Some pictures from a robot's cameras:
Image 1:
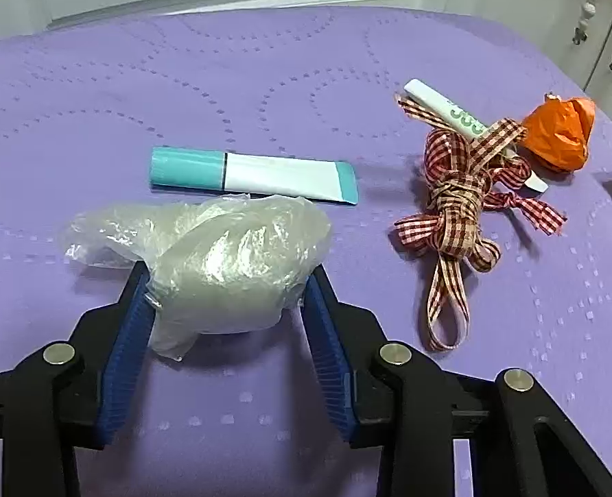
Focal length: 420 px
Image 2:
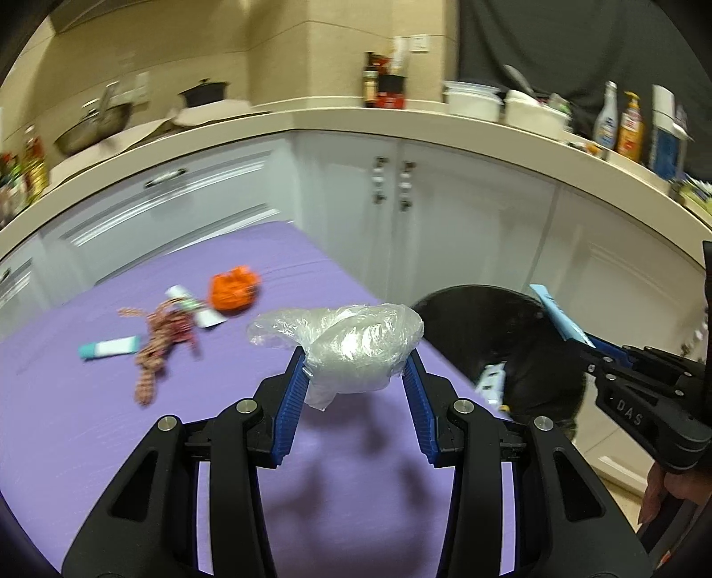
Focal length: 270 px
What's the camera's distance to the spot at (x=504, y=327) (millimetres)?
~424 mm.
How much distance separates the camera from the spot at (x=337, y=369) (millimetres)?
~111 mm.
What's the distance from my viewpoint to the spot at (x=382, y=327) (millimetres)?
~121 mm.
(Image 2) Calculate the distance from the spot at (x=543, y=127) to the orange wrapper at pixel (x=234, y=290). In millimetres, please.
~722 mm.
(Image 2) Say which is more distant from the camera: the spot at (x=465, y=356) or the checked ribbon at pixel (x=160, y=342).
The spot at (x=465, y=356).
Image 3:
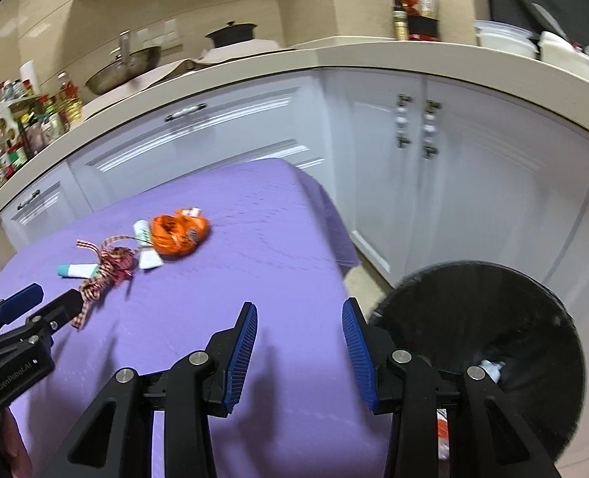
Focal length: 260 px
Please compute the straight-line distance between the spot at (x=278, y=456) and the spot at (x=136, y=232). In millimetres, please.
~265 mm.
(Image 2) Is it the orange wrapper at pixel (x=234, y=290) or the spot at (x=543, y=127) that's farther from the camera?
The spot at (x=543, y=127).
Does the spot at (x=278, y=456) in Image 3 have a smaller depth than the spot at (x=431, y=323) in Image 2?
Yes.
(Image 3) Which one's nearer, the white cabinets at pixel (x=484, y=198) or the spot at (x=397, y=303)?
The spot at (x=397, y=303).
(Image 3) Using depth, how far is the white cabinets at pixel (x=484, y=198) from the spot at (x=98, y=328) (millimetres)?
~568 mm.
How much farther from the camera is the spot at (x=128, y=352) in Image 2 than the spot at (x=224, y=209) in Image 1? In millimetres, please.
78 mm.
